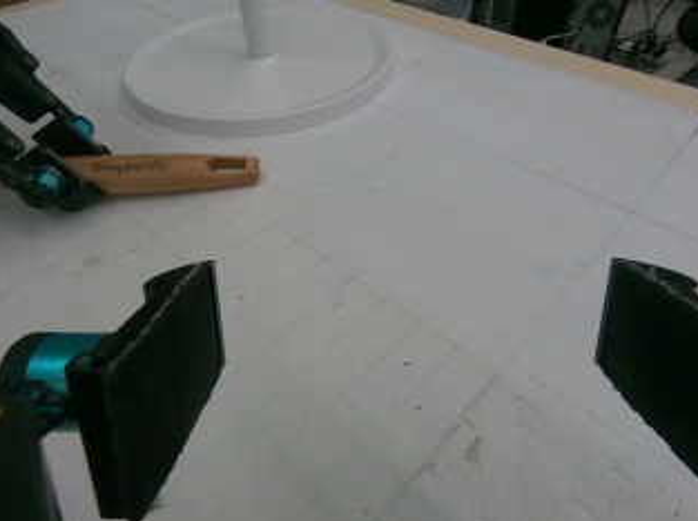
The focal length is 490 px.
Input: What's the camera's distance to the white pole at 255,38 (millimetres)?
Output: It's roughly 372 millimetres from the lens.
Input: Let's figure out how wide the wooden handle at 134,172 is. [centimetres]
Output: Looks like 2.2 centimetres.
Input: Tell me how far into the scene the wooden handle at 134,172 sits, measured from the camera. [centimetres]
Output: Its depth is about 26.9 centimetres.
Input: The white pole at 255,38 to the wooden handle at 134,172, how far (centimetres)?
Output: About 16.6 centimetres.
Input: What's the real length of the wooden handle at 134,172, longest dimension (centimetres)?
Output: It comes to about 9.4 centimetres.
